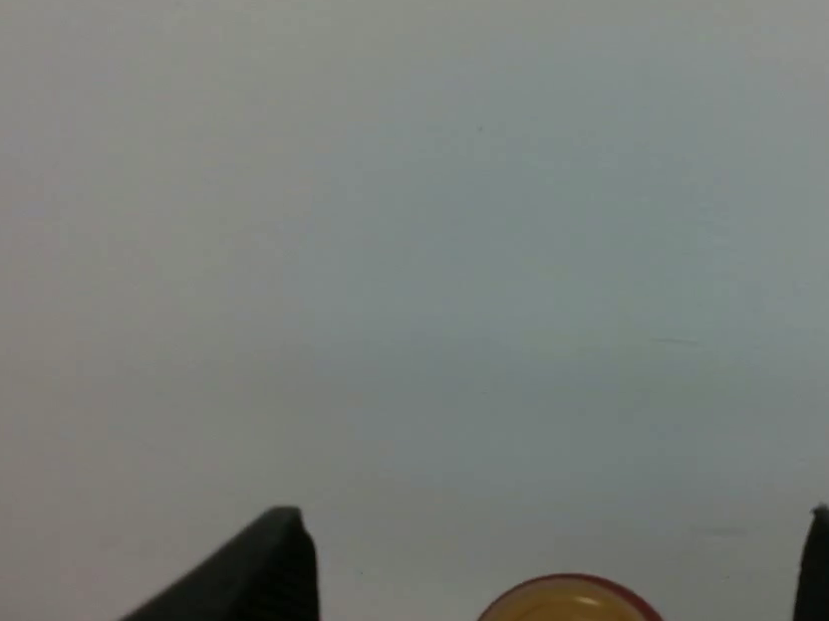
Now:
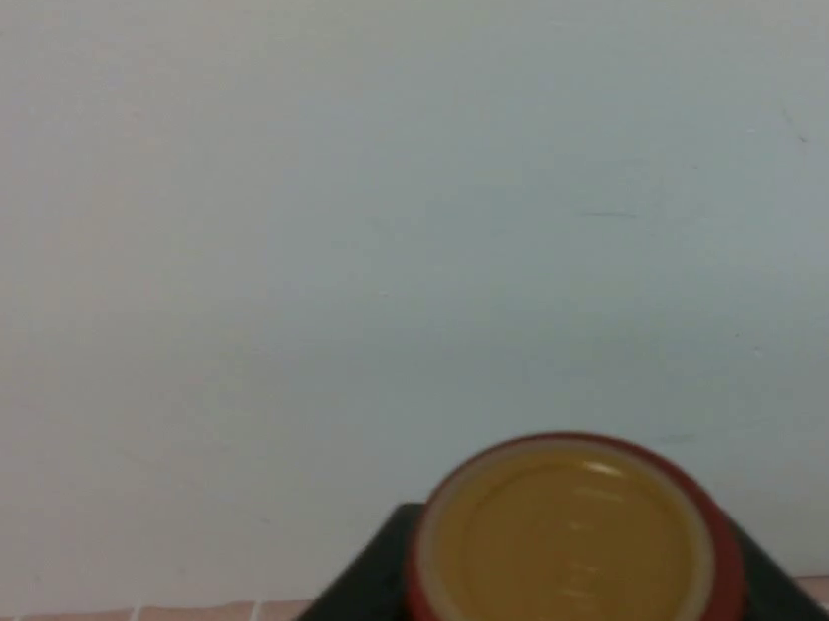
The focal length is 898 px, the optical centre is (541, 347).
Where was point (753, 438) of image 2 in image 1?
[793, 535]
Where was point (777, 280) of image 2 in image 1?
[821, 404]
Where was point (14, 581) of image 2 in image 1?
[136, 604]
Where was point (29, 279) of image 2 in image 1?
[200, 361]
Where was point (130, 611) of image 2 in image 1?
out of view
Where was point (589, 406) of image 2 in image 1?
[649, 496]
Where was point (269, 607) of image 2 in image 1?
out of view
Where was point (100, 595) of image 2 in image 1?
out of view
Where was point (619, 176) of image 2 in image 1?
[689, 313]
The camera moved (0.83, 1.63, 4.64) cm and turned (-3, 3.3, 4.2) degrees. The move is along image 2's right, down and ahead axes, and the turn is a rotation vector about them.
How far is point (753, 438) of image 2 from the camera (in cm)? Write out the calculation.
Same point in image 1: (793, 535)
Lens distortion: small
Without the rotation = (793, 535) rotated by (3, -3.3, -4.2) degrees = (747, 467)
Disparity in y = 467 − 438 = 29 px
Pixels from centre = 467 − 347 = 120 px
Depth = (focal length × move down − pixels from centre × move ahead) ÷ disparity = (898 × 1.63 − 120 × 4.64) ÷ 29 = (1463.74 − 556.8) ÷ 29 = 906.94 ÷ 29 = 31.3 cm
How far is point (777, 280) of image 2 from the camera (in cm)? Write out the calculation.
Same point in image 1: (821, 404)
Lens distortion: small
Without the rotation = (821, 404) rotated by (3, -3.3, -4.2) degrees = (767, 338)
Disparity in y = 338 − 280 = 58 px
Pixels from centre = 338 − 347 = -9 px
Depth = (focal length × move down − pixels from centre × move ahead) ÷ disparity = (898 × 1.63 − (-9) × 4.64) ÷ 58 = (1463.74 − (-41.76)) ÷ 58 = 1505.5 ÷ 58 = 26.0 cm
